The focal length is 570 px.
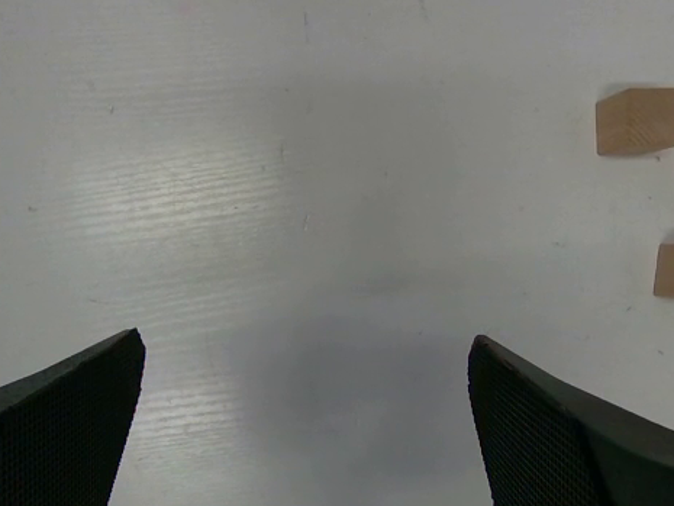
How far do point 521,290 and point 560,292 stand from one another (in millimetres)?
23

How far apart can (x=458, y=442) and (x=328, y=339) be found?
0.312 feet

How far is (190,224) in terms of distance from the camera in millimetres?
297

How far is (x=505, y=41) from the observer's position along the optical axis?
1.042 feet

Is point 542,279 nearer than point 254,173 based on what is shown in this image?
No

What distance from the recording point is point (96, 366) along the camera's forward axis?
119mm

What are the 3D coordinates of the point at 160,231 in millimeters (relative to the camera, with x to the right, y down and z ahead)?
(-92, -11, 295)

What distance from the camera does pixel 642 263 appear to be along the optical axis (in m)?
0.330

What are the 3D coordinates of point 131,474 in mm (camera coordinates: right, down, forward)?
(-110, 118, 294)

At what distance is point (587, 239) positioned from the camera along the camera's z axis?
325 mm

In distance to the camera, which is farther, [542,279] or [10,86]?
[542,279]

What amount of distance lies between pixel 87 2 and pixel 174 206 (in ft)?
0.369

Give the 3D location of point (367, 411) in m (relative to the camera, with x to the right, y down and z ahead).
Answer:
(0.017, 0.087, 0.310)

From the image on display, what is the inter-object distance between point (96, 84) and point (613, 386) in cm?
33.0

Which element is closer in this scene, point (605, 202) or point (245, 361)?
point (245, 361)

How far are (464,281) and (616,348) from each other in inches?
3.94

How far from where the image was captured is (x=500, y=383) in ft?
0.393

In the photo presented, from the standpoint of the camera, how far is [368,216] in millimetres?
309

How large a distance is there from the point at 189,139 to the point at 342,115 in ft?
0.269

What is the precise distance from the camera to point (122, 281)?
29.3 cm

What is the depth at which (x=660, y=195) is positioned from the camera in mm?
330
